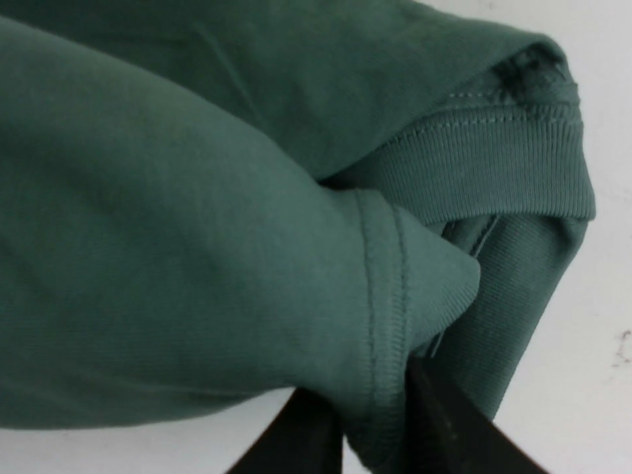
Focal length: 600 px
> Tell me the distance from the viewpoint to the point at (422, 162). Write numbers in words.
one hundred thirty-five millimetres
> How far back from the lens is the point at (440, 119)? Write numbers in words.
one hundred thirty-four millimetres
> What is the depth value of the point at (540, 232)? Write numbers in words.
one hundred forty-four millimetres
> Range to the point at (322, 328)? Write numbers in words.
one hundred three millimetres
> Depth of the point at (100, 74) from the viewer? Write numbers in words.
one hundred thirty-one millimetres
